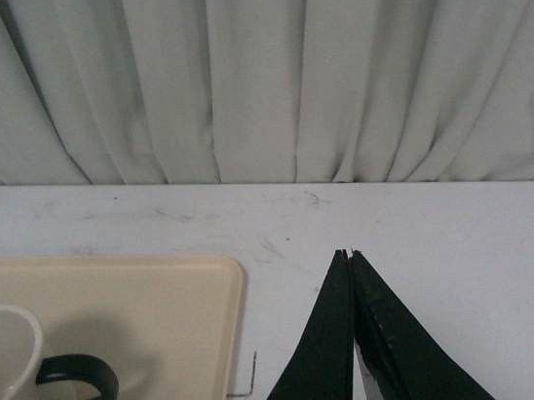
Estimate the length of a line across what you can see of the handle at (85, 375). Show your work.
Actual size: about 4.9 cm
Endpoints: (41, 363), (118, 385)
Size in pixels = sqrt((118 - 41)^2 + (385 - 363)^2) = 80 px
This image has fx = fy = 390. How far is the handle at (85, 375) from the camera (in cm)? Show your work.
Distance from the camera = focal length * actual size / size in pixels = 390 * 4.9 / 80 = 23.9 cm
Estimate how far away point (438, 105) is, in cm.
43.9
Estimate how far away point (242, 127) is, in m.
0.464
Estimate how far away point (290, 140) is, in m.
0.481
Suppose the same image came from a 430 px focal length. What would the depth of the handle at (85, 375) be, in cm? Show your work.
Distance from the camera = focal length * actual size / size in pixels = 430 * 4.9 / 80 = 26.3 cm
